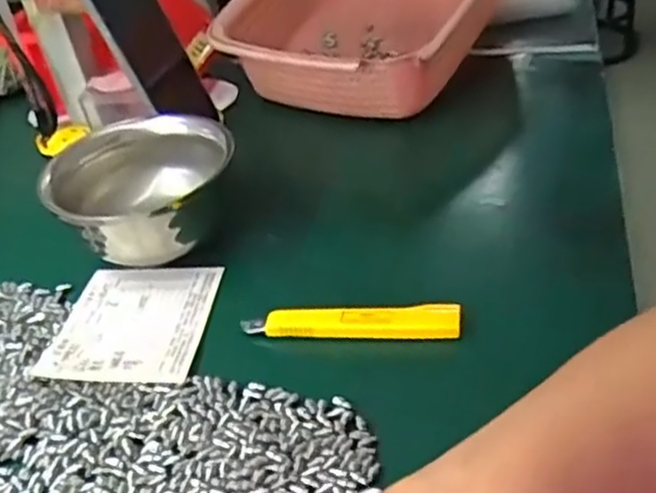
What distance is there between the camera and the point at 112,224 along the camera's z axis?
0.446m

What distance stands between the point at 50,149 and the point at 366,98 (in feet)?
0.902

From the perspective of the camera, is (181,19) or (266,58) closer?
(266,58)

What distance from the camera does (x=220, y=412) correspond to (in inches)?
14.95

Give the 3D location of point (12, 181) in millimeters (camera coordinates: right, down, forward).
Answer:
(-325, -65, 761)

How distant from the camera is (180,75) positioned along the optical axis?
62.4 cm

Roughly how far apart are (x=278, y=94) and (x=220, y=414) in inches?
13.72

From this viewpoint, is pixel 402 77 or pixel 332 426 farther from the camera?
pixel 402 77

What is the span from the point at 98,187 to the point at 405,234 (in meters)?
0.210

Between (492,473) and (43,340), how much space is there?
309 millimetres

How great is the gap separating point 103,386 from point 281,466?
0.408 ft

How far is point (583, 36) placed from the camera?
682 mm

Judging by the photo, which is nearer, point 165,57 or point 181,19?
point 165,57

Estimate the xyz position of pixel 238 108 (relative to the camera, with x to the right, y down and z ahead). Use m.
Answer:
(-0.084, -0.129, 0.700)

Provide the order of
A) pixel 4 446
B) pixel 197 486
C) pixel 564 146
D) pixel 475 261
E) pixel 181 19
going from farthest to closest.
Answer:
pixel 181 19, pixel 564 146, pixel 475 261, pixel 4 446, pixel 197 486

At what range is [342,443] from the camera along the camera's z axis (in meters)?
0.351

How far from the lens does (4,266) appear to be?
75.3 centimetres

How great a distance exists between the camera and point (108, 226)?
44.6 cm

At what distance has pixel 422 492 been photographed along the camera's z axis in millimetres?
237

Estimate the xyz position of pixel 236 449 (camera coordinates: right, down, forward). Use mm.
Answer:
(-46, 103, 355)

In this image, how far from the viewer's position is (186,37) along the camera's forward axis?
72.9cm

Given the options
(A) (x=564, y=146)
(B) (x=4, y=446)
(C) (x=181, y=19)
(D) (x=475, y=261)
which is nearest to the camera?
(B) (x=4, y=446)

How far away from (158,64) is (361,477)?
0.414 metres
